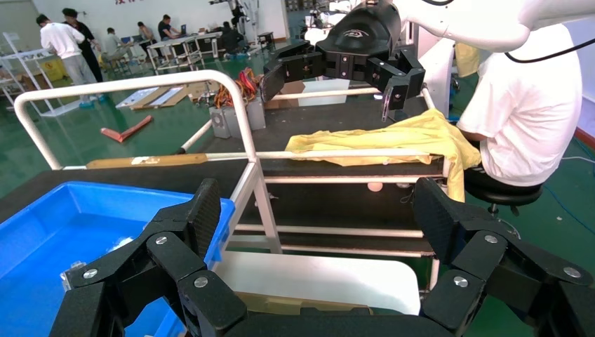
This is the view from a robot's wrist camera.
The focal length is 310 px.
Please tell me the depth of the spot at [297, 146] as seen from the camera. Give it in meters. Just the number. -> 1.264
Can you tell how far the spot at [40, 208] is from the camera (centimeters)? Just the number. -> 54.3
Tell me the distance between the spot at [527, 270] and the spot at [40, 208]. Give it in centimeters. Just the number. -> 69.9
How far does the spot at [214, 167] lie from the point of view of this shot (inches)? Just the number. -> 31.6
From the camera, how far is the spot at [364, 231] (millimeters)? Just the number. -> 1321
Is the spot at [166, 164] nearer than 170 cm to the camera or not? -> Yep.
